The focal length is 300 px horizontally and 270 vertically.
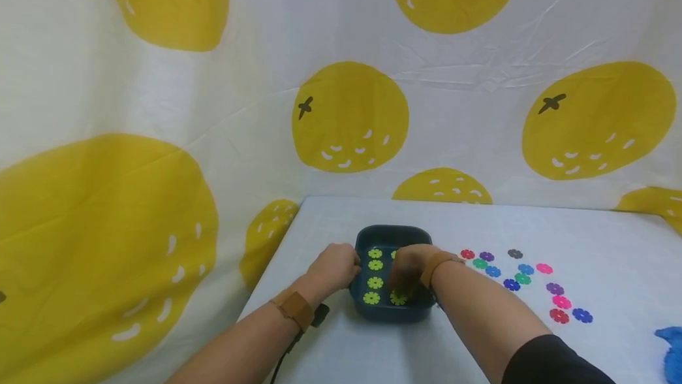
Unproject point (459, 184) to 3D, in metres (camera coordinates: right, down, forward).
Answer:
(0.346, -0.025, 0.858)

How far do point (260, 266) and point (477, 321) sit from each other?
1.685 ft

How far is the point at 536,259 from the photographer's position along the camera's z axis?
2.200 ft

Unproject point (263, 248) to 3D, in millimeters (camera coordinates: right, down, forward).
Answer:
(-178, 145, 717)

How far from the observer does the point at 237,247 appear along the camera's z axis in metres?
0.622

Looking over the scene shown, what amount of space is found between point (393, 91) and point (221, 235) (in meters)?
0.534

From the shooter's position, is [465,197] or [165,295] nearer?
[165,295]

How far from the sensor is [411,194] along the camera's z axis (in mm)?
894

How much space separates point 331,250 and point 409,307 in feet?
0.655

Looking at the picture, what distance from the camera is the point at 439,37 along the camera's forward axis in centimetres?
65.8

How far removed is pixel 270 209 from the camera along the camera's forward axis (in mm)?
740

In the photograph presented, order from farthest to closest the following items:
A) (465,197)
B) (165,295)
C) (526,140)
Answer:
(465,197), (526,140), (165,295)

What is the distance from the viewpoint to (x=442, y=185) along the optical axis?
2.858 feet

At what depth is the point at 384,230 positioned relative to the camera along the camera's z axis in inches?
26.72

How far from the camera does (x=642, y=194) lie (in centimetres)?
76.3

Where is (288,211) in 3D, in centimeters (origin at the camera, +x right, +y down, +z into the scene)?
(-14.2, 6.0, 84.2)

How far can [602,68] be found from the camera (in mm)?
634

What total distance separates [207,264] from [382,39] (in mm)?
632

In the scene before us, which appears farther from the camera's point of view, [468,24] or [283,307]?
[468,24]

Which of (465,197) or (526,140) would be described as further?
(465,197)

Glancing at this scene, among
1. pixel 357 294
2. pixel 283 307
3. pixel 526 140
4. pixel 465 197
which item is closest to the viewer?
pixel 283 307

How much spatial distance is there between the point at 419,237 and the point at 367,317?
0.739 feet

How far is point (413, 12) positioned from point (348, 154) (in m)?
0.409
